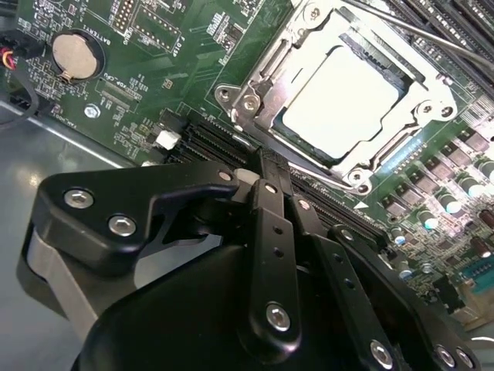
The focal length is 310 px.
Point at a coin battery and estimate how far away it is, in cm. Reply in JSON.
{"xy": [76, 54], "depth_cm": 13.9}
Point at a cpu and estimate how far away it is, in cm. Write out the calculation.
Pixel: (340, 96)
Edge pixels: (311, 144), (373, 69)
Span in the image = √((373 - 311)² + (144 - 69)²) = 97 px
Actual span ≈ 4.4 cm
Depth = focal length × actual span / span in the image = 310 × 4.4 / 97 = 14.1 cm
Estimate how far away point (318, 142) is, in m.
0.155
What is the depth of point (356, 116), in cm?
14.7
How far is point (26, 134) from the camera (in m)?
0.151
